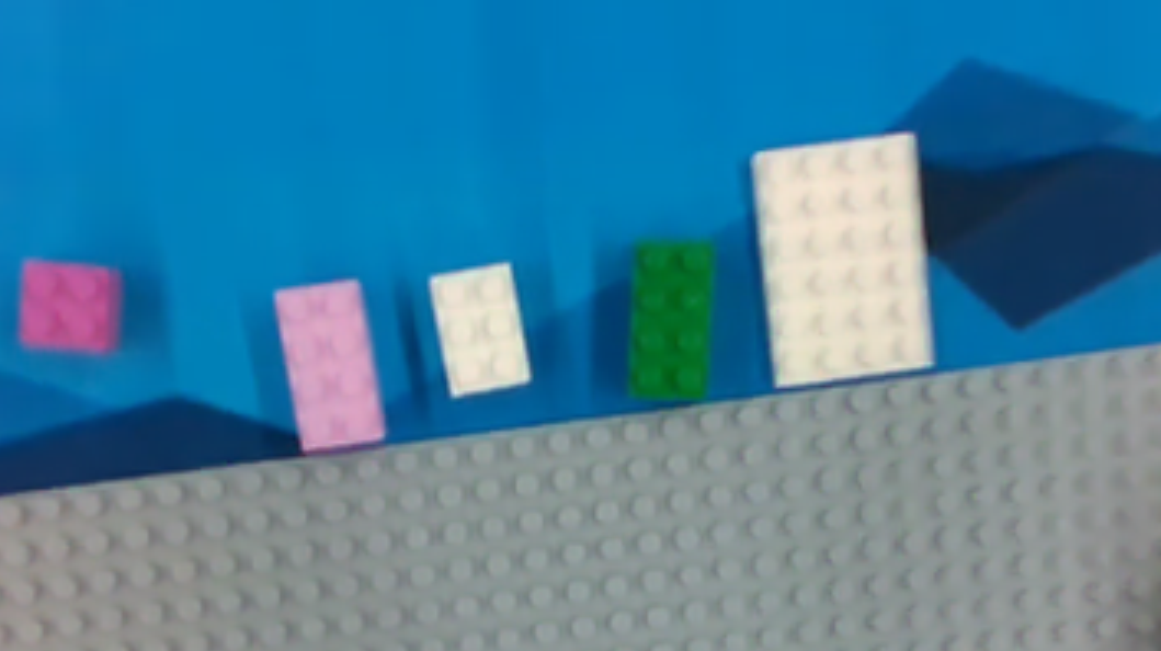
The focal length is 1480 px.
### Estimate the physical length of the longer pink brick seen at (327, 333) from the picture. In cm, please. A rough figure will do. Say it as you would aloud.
three centimetres

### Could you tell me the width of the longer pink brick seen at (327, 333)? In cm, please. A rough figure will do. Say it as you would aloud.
two centimetres

